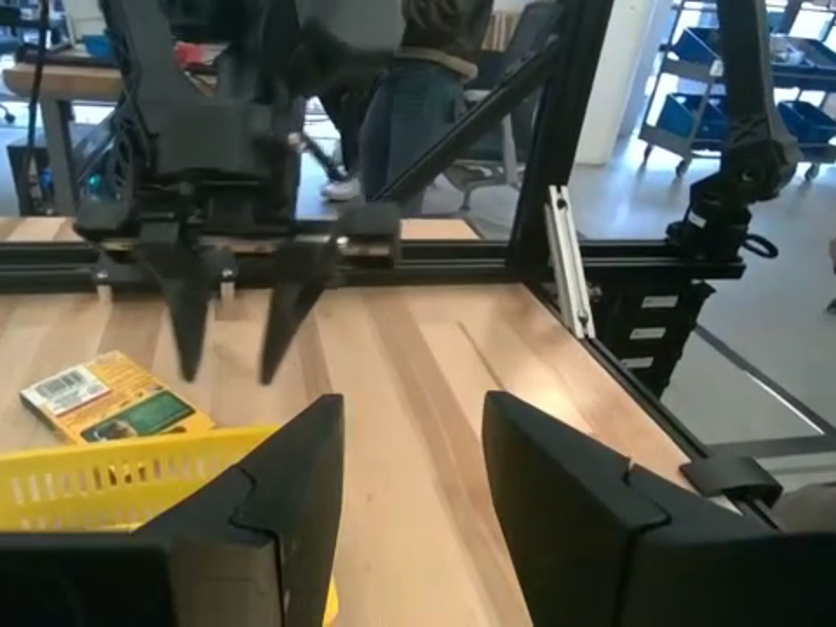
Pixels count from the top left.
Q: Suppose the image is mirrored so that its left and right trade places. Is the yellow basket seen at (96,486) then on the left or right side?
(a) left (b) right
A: b
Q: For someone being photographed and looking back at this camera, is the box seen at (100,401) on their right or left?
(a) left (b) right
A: b
